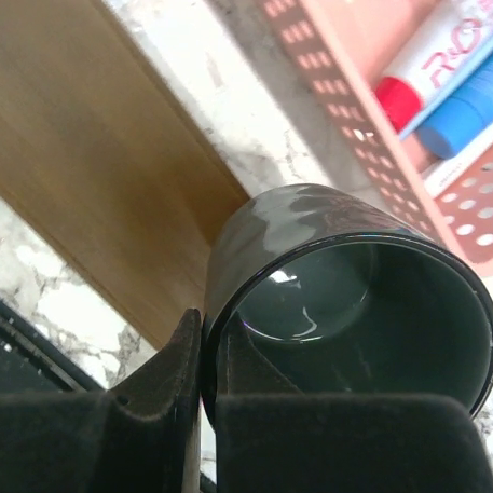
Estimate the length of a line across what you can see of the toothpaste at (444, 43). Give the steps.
Physical span: about 3.8 cm
Edges: (422, 22), (472, 70)
Span in pixels = sqrt((472 - 422)^2 + (70 - 22)^2) = 69 px
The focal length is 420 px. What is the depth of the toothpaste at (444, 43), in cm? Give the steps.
Depth = focal length * physical span / span in pixels = 420 * 3.8 / 69 = 23.1 cm
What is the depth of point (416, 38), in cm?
22.3
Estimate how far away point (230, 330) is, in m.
0.12
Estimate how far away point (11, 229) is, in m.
0.24
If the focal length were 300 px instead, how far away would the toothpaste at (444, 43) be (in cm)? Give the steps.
Depth = focal length * physical span / span in pixels = 300 * 3.8 / 69 = 16.5 cm
